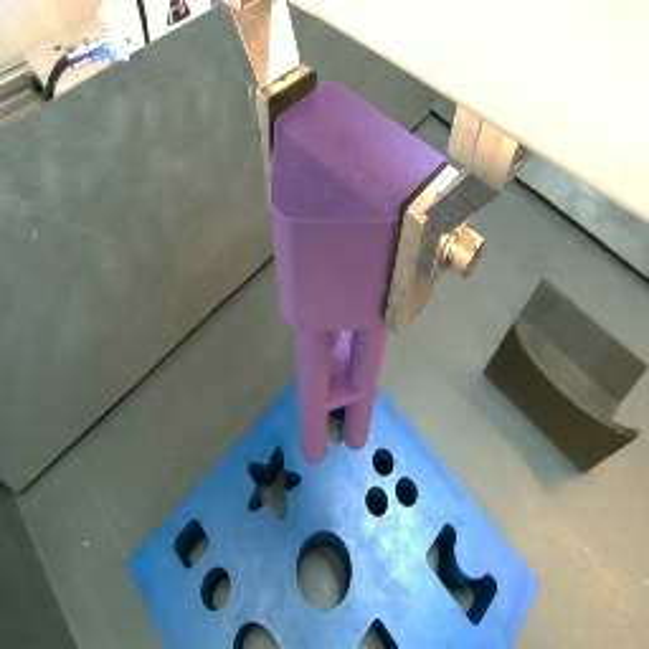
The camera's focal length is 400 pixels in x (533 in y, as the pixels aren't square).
Query: Which one is more in the foreground, the blue block seen at <330, 548> or the point at <427, 209>? Answer in a sentence.
Result: It looks like the point at <427, 209> is nearer.
Query: Which one is more in the foreground, the point at <102, 128> or the point at <178, 115>? Answer in a sentence.
Result: It looks like the point at <102, 128> is nearer.
Query: Which one is more in the foreground, the point at <619, 485> or the point at <513, 158>? Answer in a sentence.
Result: It looks like the point at <513, 158> is nearer.
Query: Check whether the distance from the camera to the point at <239, 401> is below 200 mm. Yes or no?
Result: No
Query: How far are the blue block seen at <330, 548> and the point at <427, 209> from each other? I need it in mm. Tell me briefly.
Result: Best guess: 296 mm.
